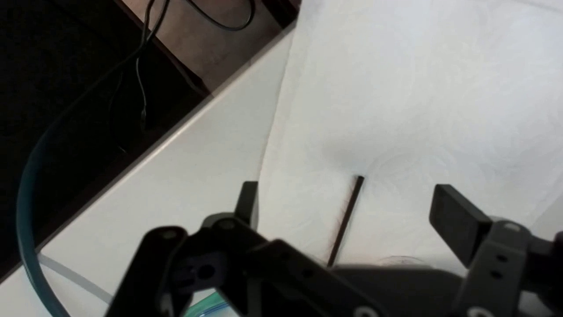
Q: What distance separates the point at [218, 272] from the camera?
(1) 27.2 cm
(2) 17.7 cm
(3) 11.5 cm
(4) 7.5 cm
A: 3
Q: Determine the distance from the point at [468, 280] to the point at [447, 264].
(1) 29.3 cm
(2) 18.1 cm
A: 2
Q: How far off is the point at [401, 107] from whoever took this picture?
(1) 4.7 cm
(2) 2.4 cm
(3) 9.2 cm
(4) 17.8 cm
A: 4
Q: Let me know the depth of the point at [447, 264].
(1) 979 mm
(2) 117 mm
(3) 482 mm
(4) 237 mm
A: 4
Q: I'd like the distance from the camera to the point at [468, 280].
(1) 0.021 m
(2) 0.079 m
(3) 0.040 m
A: 2
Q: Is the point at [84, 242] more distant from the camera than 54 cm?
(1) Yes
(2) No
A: 2
